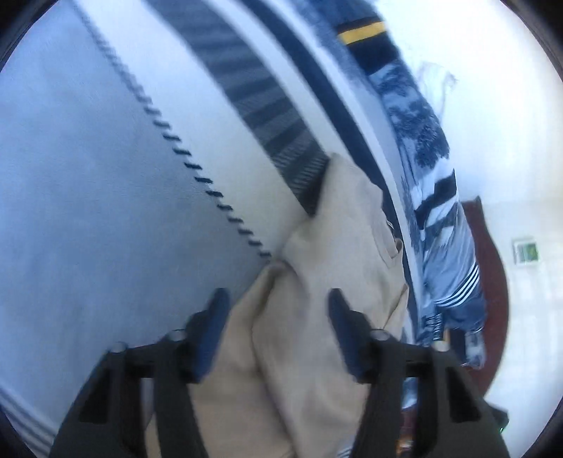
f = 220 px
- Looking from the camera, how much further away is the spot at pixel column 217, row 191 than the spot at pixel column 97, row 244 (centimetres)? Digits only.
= 7.2
